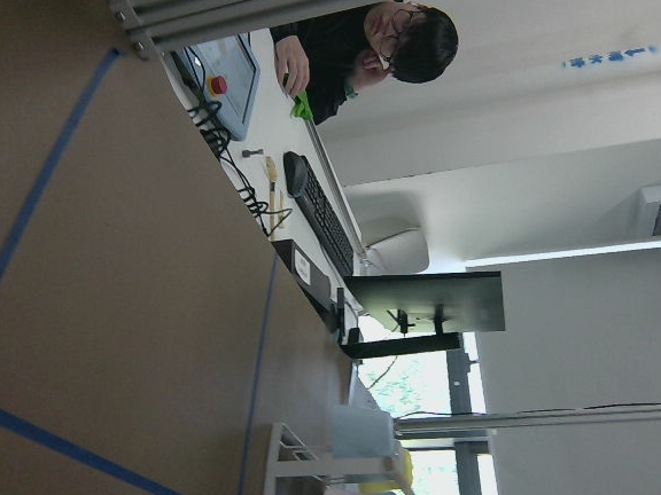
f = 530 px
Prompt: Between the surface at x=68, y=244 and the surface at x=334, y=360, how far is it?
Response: around 55.7 cm

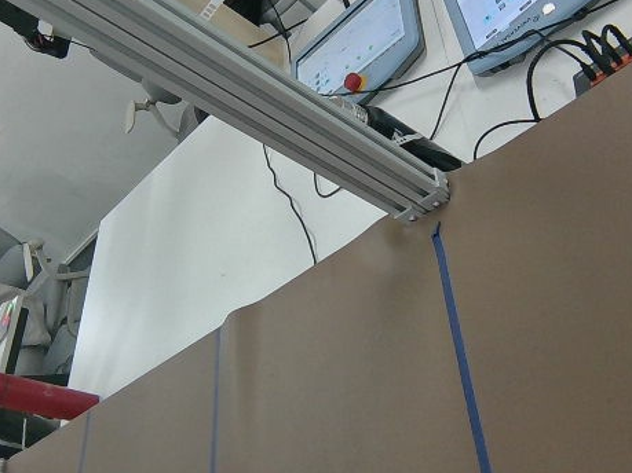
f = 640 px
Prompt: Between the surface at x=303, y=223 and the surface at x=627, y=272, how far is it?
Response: around 63.0 cm

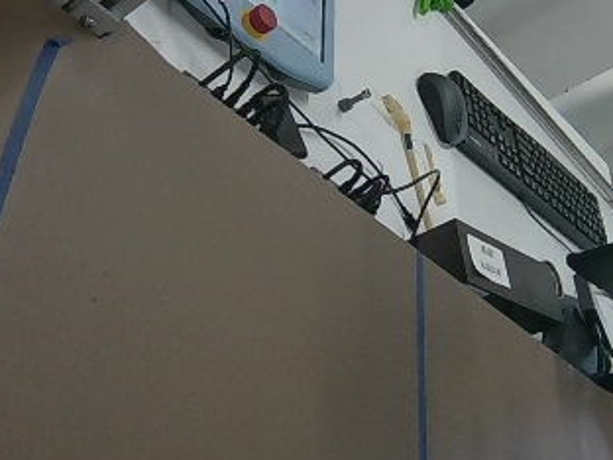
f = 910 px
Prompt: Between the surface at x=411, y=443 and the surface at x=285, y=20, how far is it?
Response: around 47.9 cm

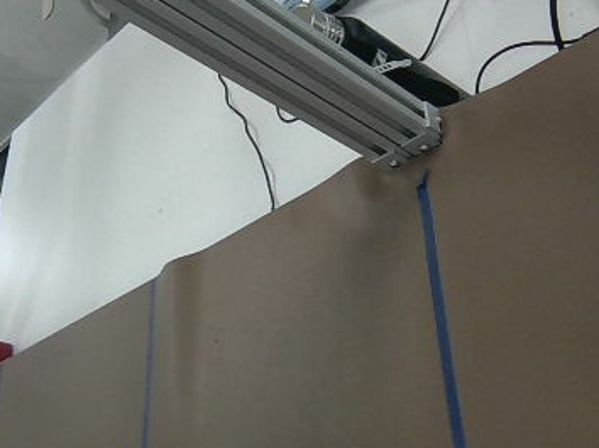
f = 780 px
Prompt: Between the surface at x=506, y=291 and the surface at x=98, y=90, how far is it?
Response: around 138.0 cm

